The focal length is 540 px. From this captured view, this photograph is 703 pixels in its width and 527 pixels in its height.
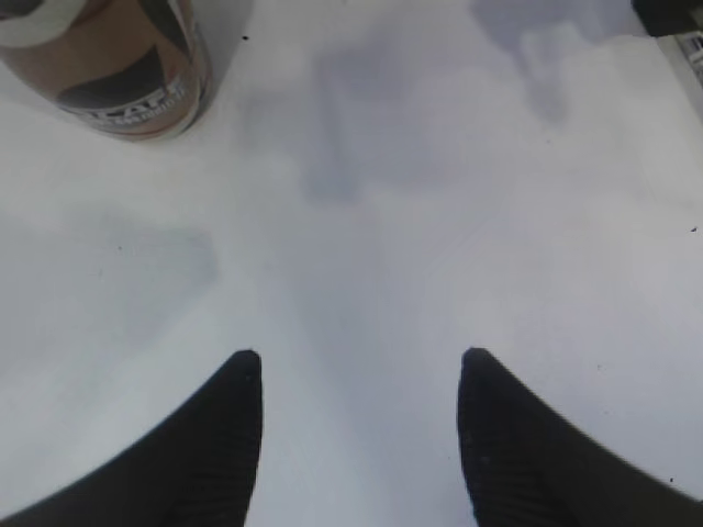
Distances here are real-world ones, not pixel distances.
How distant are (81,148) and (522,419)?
0.685 feet

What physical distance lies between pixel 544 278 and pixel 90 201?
8.10 inches

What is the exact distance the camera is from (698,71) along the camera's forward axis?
0.270 metres

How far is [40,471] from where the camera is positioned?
0.735 feet

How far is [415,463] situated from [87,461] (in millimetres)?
142

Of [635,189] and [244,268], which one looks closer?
[244,268]

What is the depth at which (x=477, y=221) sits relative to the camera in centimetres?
25.3

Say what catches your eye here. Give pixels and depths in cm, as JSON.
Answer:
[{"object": "coffee", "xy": [111, 66], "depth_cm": 14.5}]

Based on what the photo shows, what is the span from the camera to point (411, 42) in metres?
0.248

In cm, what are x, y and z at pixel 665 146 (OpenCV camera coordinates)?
(15.4, -4.9, 26.8)

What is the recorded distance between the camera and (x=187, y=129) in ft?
0.765

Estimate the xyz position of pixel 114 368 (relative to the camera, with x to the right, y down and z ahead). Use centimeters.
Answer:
(-9.9, 5.2, 22.9)

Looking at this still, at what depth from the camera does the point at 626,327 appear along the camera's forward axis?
0.868ft

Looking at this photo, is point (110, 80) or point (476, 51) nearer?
point (110, 80)

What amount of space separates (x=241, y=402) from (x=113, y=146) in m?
0.168

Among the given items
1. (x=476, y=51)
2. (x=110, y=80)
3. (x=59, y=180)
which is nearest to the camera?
(x=110, y=80)

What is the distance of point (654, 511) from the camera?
63 millimetres

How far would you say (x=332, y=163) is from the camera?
0.243 meters
